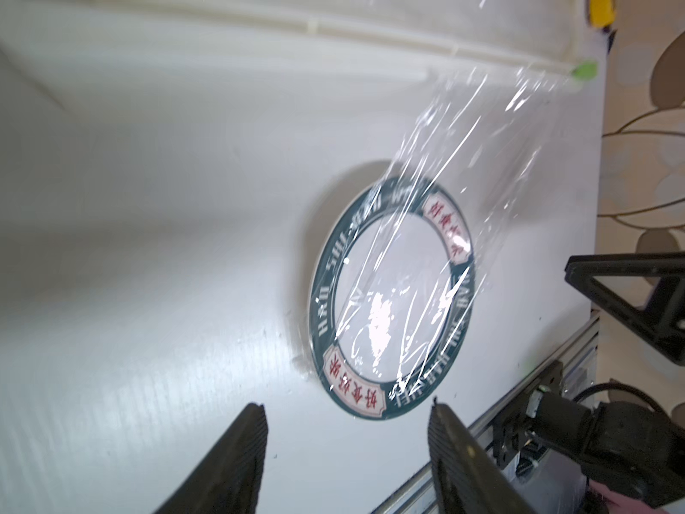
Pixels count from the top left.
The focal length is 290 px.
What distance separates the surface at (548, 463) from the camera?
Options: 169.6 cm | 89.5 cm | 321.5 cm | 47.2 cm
47.2 cm

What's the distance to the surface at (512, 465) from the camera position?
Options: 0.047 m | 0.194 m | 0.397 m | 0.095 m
0.397 m

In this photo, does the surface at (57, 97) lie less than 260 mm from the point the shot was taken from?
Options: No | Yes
Yes

